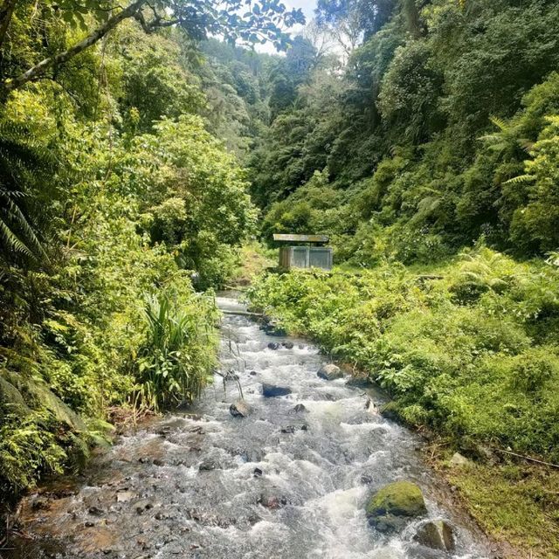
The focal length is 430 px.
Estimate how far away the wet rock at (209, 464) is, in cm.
552.7
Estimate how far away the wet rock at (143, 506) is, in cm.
461.5
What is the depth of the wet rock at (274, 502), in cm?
489.8
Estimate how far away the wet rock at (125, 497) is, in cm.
473.0
